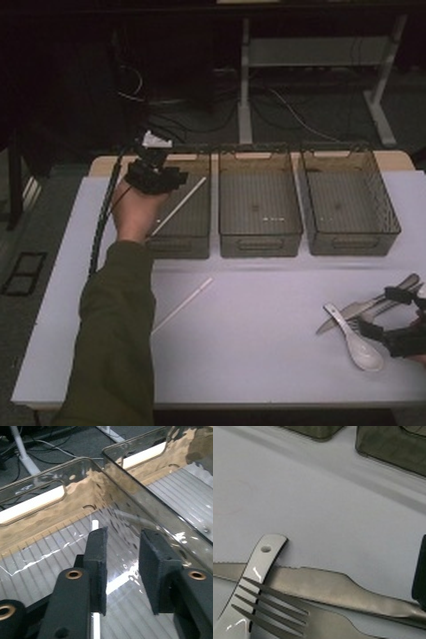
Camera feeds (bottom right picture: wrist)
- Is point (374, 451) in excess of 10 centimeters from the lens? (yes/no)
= yes
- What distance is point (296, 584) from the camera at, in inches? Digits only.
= 6.4
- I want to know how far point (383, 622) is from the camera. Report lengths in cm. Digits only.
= 15.1
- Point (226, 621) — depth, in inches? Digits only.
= 5.4
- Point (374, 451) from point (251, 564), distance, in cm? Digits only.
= 13.5
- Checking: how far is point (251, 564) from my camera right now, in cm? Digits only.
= 15.8
